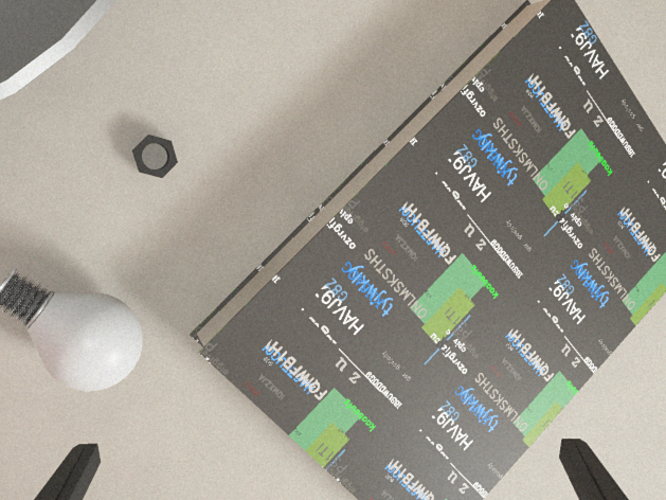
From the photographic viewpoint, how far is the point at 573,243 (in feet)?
0.856

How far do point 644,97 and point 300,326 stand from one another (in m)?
0.184

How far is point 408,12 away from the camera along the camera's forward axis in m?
0.252

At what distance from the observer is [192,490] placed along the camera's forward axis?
24.9cm

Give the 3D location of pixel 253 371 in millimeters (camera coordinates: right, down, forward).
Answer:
(-27, 41, 225)

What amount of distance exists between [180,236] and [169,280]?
1.6 centimetres

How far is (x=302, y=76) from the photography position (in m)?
0.242

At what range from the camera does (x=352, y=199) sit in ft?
0.749

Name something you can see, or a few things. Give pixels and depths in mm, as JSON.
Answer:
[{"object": "book", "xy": [466, 275], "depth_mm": 247}, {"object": "nut", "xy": [165, 145], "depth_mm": 223}, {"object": "bulb", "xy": [75, 332], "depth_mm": 200}]

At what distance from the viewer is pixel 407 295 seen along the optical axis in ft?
0.788

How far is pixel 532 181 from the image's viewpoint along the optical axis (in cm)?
25.1

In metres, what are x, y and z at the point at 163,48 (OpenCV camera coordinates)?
(-0.057, -0.067, 0.225)

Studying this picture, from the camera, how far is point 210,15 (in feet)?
0.749

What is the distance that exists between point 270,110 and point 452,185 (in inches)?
2.77
